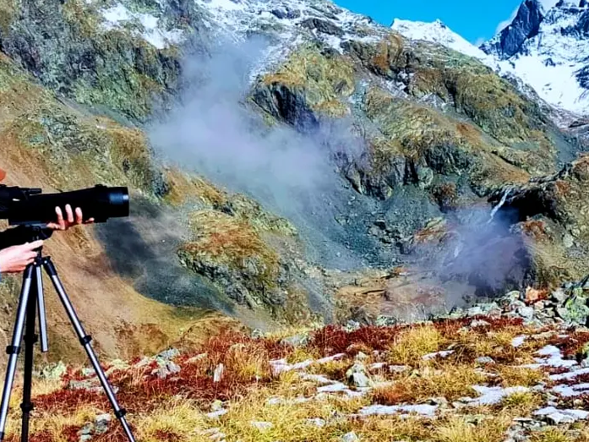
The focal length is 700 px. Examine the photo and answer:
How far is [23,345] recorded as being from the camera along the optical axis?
7204mm

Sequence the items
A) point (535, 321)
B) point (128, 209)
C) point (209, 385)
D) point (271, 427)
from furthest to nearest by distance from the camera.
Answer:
point (535, 321) > point (209, 385) > point (271, 427) > point (128, 209)

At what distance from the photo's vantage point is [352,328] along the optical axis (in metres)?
16.5

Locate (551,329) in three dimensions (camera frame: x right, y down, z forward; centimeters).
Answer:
(533, 225, 1416)

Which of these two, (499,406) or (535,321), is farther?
(535,321)

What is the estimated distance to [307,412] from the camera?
1020 centimetres

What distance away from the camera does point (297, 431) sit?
30.9 feet

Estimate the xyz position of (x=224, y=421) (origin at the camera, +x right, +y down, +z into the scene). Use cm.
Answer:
(-99, 287, 1003)

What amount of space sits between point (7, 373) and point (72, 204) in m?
1.53

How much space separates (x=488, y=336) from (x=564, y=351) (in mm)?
1604

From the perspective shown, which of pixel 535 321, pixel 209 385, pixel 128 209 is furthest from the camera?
pixel 535 321

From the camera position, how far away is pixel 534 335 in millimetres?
13793

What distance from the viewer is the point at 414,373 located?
1187 centimetres

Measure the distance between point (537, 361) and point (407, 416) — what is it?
11.9ft

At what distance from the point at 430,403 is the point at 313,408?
5.90 feet

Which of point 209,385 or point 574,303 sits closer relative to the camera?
point 209,385

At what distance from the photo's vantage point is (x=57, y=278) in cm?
626

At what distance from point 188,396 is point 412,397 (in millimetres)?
3696

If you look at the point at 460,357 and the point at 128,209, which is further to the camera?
the point at 460,357

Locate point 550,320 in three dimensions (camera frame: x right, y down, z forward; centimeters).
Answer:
(563, 219, 1500)

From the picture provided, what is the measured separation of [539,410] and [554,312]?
6.30m

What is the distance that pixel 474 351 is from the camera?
12.9 metres

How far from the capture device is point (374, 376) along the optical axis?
12.1 m
